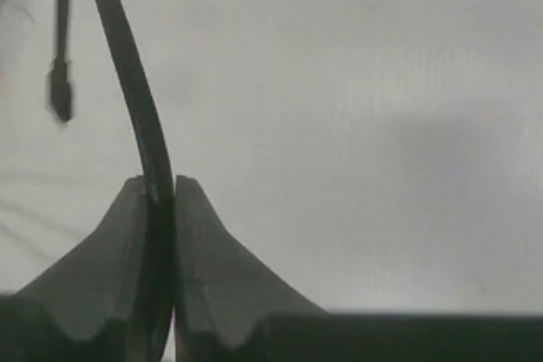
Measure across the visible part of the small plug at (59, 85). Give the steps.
Physical span ≈ 4.4 cm
Endpoints: (58, 60), (62, 122)
Span in pixels = √((62 − 58)² + (122 − 60)²) = 62 px
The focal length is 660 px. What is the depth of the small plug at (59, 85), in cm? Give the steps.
Depth = focal length × physical span / span in pixels = 660 × 4.4 / 62 = 46.8 cm
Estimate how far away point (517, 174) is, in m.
0.33
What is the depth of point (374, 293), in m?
0.36
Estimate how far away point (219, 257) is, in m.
0.10
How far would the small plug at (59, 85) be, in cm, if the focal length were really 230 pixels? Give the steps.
Depth = focal length × physical span / span in pixels = 230 × 4.4 / 62 = 16.3 cm
